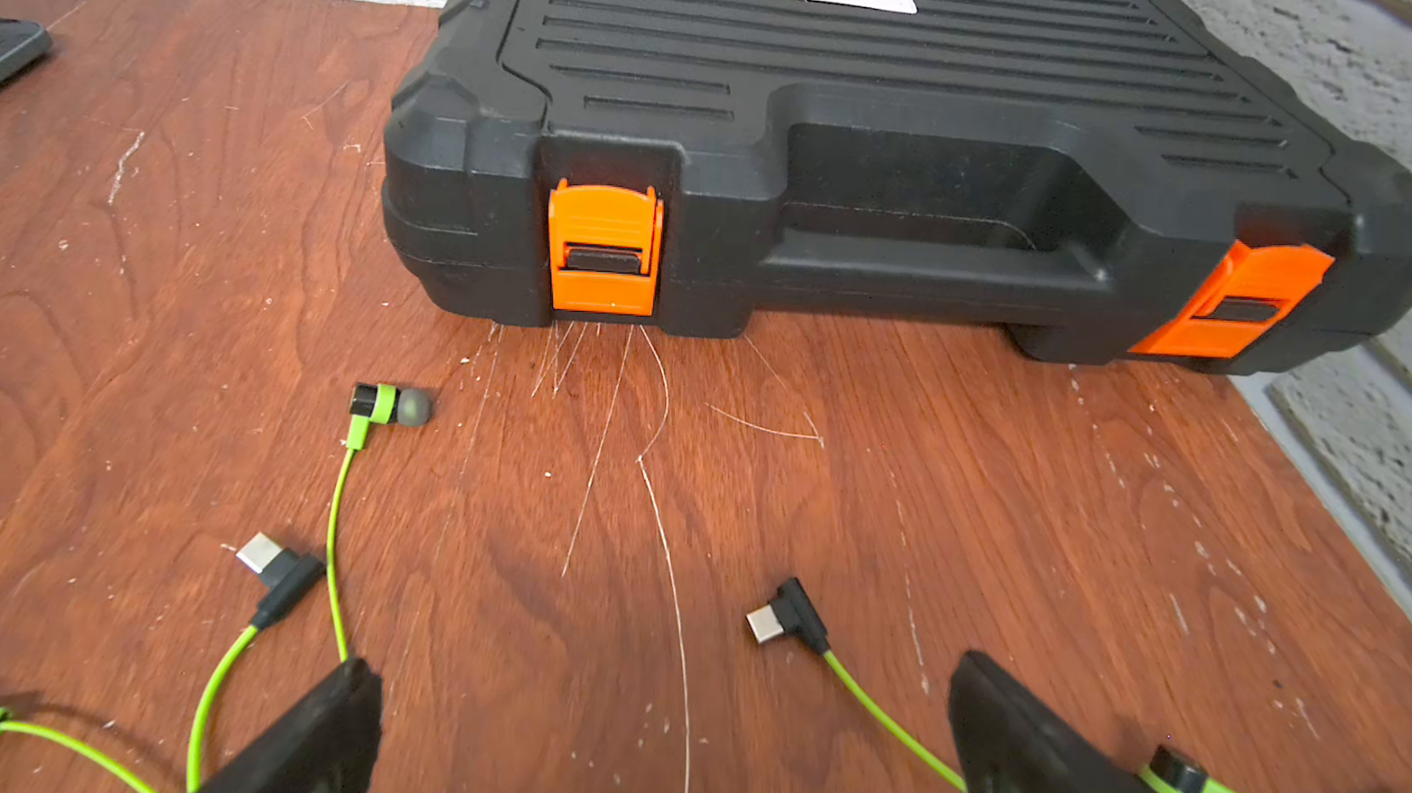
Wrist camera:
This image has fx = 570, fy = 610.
Estimate the distance between the camera and the orange latch located at <601, 221>. (Unit: millimeters)

173

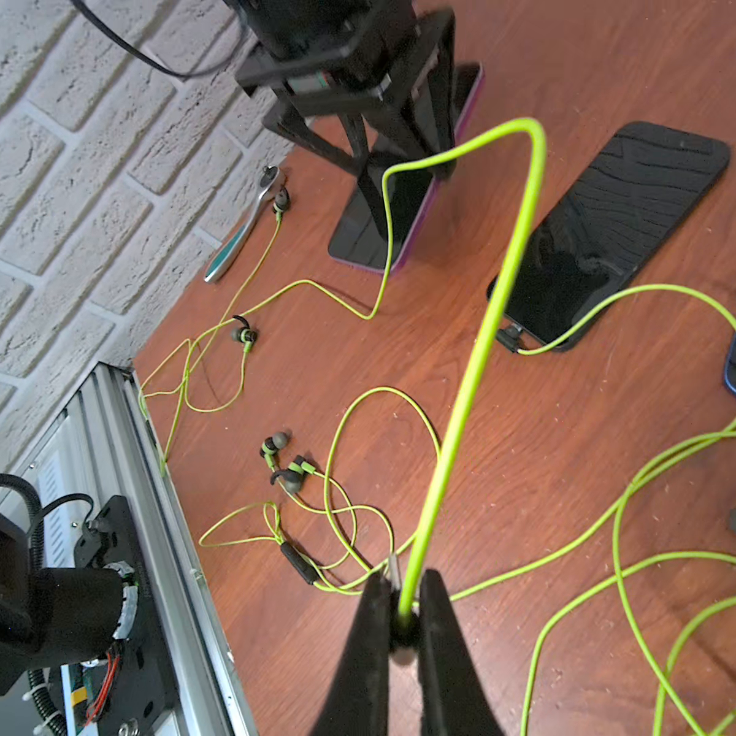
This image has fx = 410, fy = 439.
Estimate the distance between the camera and the black phone located at <657, 167>. (Unit: millimeters)

248

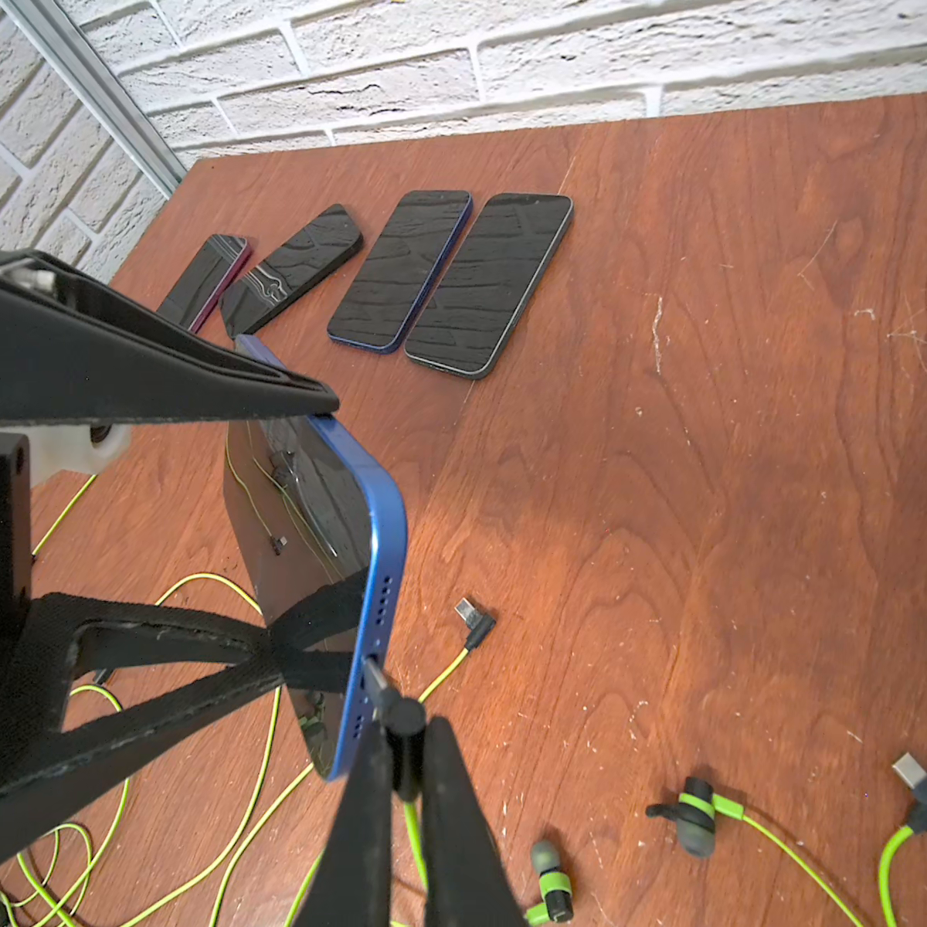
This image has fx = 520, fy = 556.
Estimate the distance between the camera and the phone located at <459, 336>. (Unit: millimeters)

354

